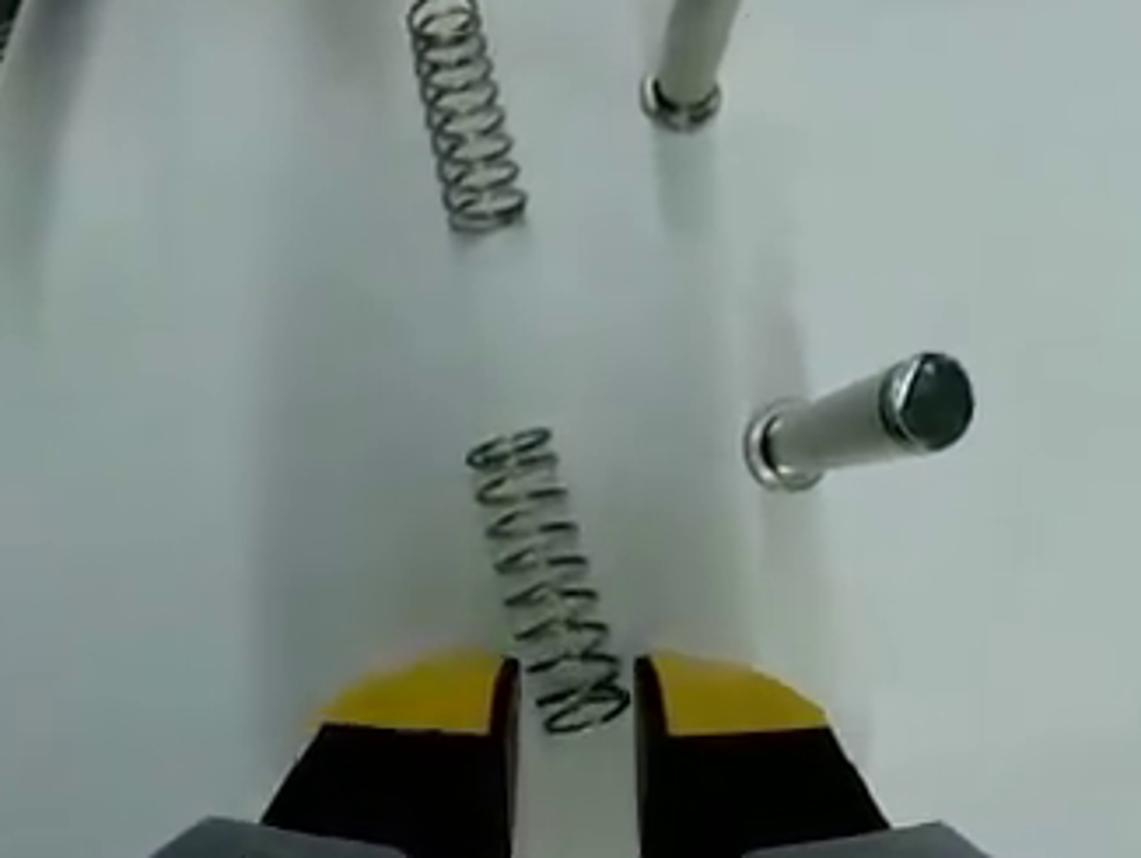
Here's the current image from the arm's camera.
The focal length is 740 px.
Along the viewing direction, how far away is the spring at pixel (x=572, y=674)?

122 mm or so.

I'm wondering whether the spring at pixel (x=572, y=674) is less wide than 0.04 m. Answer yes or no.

Yes

